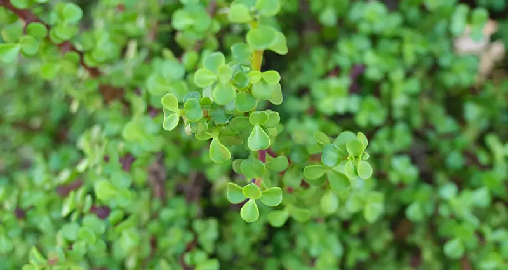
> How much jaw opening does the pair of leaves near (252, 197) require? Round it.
3 centimeters
